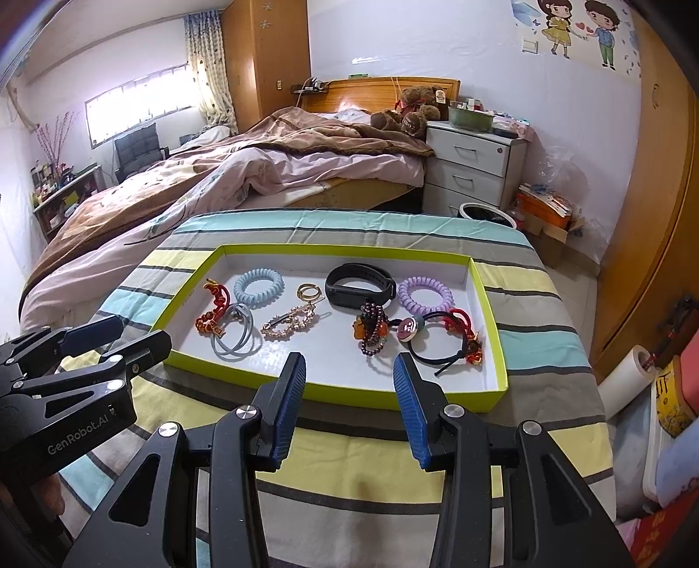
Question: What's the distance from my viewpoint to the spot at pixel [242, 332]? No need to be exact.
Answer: about 23 cm

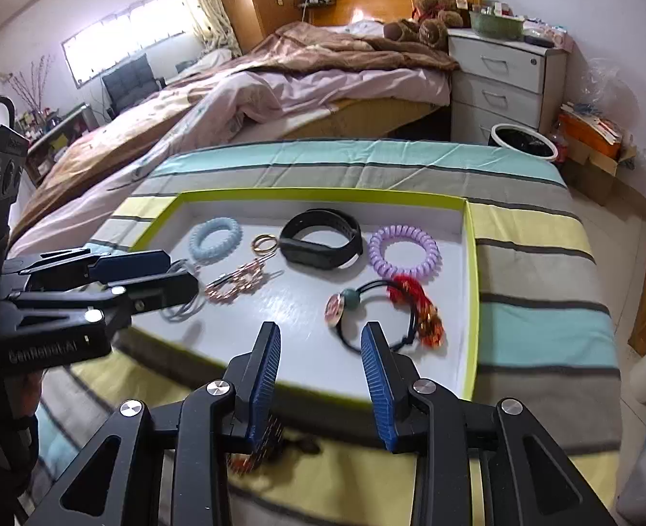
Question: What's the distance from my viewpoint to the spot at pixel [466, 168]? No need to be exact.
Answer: about 27 cm

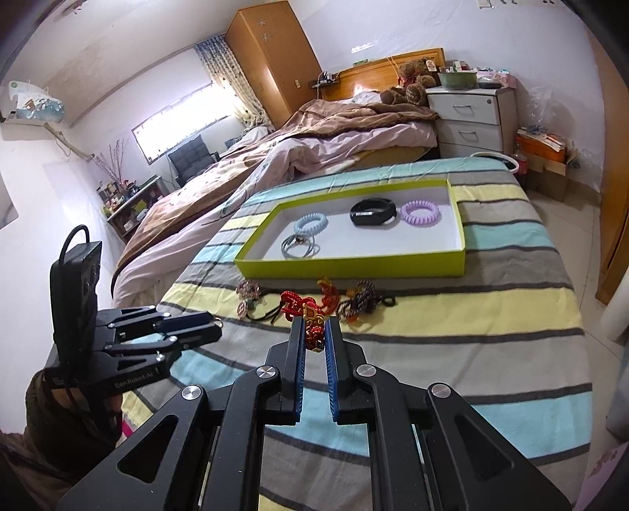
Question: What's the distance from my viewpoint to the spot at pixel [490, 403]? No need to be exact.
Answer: about 11 cm

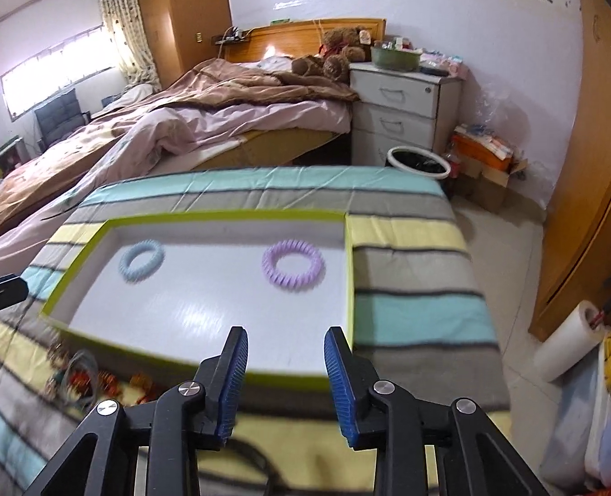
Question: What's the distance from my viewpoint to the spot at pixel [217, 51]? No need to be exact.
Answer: about 188 cm

